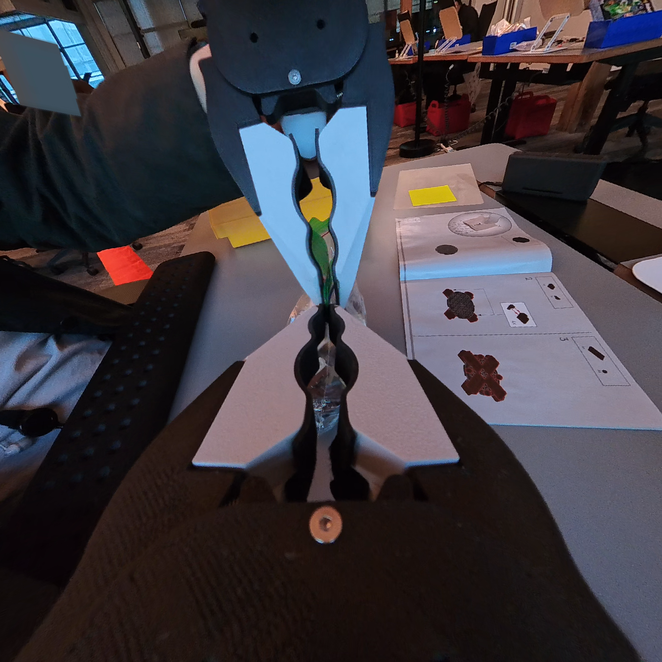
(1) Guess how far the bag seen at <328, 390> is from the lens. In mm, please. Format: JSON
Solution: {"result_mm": 174}
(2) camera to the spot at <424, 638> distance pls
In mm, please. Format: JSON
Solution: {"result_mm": 38}
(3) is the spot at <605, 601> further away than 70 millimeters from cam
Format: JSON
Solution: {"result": true}
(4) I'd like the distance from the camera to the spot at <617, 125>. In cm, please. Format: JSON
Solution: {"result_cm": 218.1}
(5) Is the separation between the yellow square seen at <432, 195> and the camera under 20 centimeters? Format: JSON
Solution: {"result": false}
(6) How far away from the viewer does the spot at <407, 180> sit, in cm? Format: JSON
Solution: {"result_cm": 61.5}
